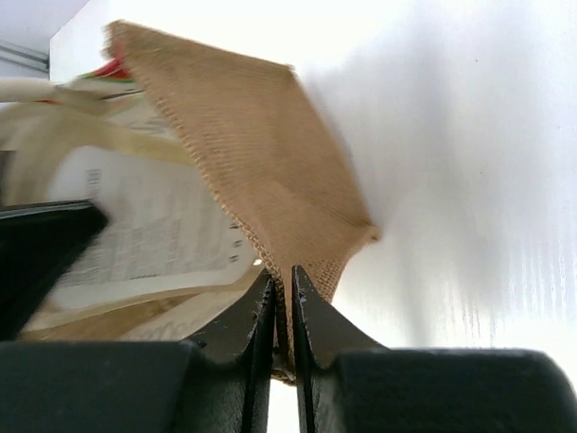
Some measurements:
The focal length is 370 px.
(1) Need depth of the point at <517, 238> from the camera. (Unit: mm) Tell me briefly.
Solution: From where the picture was taken, the point at <517, 238> is about 205 mm away.
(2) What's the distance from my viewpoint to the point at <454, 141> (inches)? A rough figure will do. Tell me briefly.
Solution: From the lens, the point at <454, 141> is about 9 in away.
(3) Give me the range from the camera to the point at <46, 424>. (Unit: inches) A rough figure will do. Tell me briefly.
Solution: Measured from the camera, the point at <46, 424> is 1 in away.
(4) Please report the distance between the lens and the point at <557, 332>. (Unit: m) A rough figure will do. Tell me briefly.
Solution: The point at <557, 332> lies at roughly 0.19 m from the camera.
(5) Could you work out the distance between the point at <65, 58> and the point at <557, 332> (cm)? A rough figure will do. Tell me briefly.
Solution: Taking depth into account, the point at <65, 58> and the point at <557, 332> are 77 cm apart.
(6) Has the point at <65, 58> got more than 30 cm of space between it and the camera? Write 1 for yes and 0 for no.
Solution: 1
